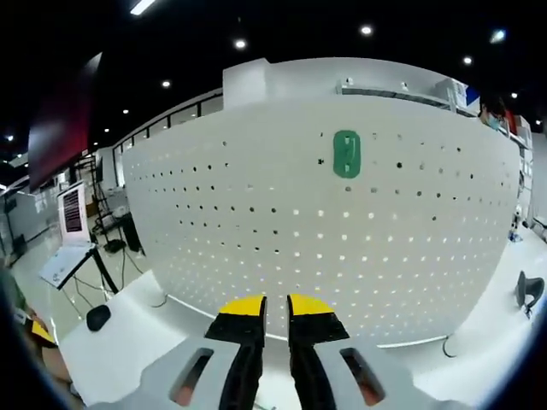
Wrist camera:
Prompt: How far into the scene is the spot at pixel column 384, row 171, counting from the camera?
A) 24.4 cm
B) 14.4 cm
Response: B

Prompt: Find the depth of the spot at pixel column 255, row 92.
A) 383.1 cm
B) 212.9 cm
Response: B

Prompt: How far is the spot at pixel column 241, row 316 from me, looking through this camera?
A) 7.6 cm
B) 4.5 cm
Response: A

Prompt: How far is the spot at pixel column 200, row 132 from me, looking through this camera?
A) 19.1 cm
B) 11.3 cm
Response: A

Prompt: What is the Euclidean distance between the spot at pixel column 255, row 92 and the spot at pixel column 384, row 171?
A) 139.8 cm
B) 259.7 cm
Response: B

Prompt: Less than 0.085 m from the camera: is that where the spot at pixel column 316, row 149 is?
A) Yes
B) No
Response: B

